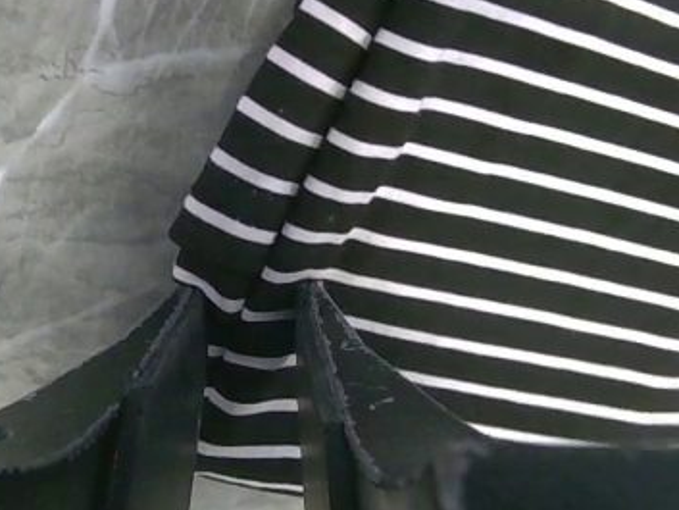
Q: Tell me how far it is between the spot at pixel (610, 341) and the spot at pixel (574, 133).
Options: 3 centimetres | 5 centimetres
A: 5 centimetres
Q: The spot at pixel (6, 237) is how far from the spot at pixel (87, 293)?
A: 2 centimetres
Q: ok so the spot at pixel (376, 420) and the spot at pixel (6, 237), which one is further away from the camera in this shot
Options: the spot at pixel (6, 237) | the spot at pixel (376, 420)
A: the spot at pixel (6, 237)
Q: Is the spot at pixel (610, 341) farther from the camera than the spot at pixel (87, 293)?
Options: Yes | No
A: Yes
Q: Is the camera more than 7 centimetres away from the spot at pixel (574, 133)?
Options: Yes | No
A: Yes
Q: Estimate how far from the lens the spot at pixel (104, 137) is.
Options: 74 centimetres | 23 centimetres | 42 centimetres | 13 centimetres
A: 13 centimetres
